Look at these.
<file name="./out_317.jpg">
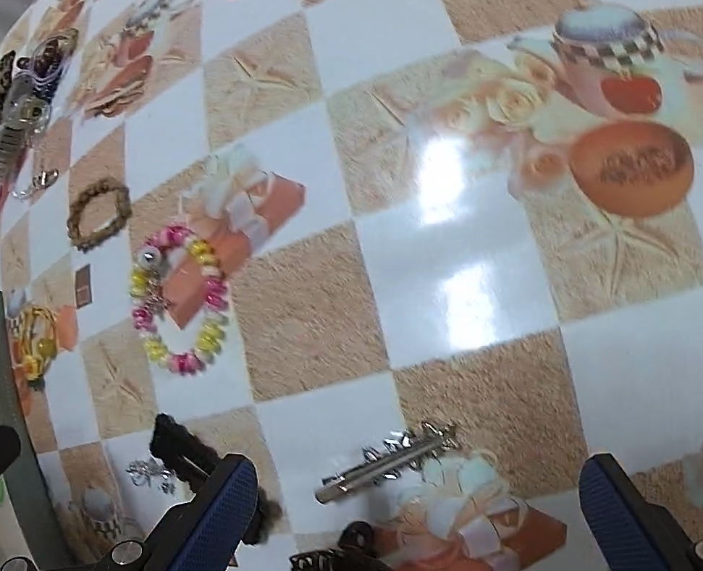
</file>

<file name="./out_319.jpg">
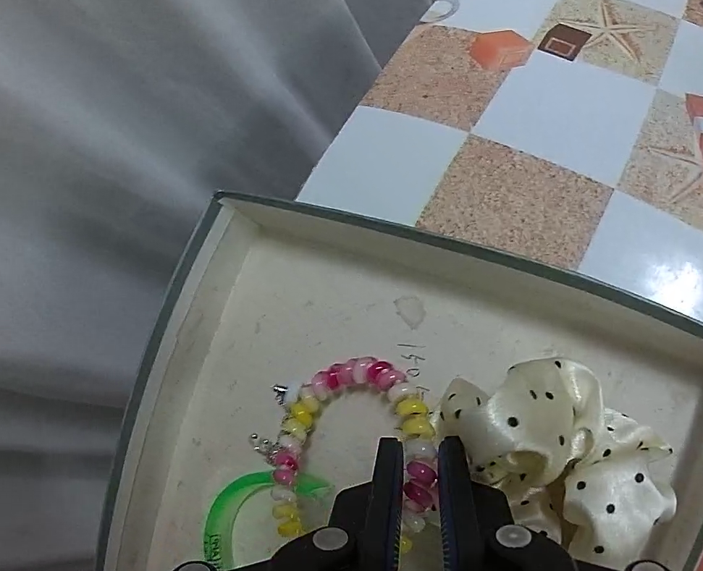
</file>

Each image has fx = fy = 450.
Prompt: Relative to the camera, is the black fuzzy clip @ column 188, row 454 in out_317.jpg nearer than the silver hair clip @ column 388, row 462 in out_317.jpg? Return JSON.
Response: {"result": false}

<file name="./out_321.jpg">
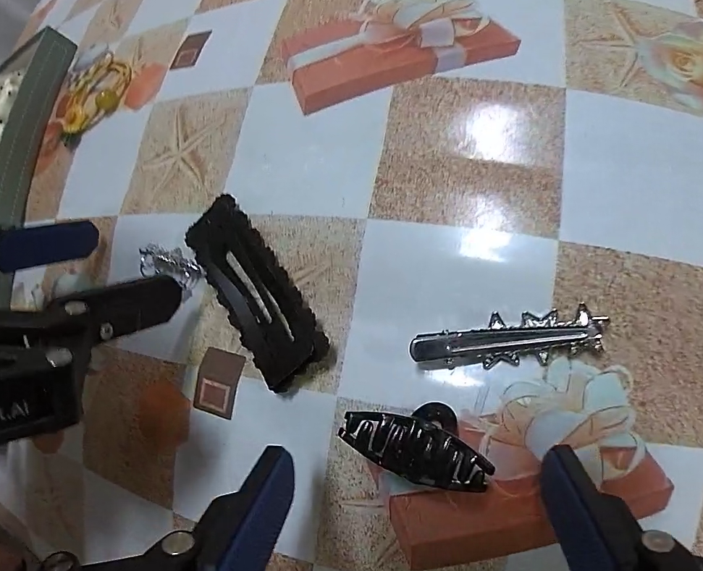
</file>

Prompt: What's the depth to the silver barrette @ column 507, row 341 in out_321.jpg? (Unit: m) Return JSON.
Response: {"result_m": 0.134}

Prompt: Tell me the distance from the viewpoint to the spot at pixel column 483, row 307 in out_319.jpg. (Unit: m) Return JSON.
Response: {"result_m": 0.152}

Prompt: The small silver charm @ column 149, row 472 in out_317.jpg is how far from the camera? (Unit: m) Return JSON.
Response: {"result_m": 0.221}

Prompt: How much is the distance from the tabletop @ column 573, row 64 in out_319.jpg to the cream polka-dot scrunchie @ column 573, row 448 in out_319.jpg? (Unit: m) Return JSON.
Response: {"result_m": 0.172}

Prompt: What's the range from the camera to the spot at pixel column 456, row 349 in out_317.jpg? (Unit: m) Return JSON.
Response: {"result_m": 0.164}

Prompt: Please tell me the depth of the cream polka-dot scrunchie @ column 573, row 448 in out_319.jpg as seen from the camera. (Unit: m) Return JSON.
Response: {"result_m": 0.105}

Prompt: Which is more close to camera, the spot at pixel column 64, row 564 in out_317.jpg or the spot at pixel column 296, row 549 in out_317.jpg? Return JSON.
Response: {"result": "spot at pixel column 296, row 549 in out_317.jpg"}

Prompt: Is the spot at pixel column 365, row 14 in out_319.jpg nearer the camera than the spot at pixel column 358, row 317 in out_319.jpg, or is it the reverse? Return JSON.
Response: {"result": "spot at pixel column 358, row 317 in out_319.jpg"}

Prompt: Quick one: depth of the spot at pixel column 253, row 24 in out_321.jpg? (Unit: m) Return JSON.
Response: {"result_m": 0.201}

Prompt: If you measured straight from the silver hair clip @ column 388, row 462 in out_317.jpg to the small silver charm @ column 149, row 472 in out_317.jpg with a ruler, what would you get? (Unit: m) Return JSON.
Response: {"result_m": 0.146}

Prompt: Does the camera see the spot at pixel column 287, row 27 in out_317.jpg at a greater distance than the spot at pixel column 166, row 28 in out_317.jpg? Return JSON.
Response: {"result": false}

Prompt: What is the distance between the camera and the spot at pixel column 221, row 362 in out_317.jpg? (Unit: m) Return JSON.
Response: {"result_m": 0.205}

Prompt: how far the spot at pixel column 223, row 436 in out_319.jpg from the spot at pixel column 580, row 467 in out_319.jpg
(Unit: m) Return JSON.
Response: {"result_m": 0.148}

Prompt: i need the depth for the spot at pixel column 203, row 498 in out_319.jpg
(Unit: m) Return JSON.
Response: {"result_m": 0.182}

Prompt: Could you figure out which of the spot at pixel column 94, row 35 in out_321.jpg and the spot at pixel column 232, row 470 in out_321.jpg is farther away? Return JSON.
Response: {"result": "spot at pixel column 94, row 35 in out_321.jpg"}

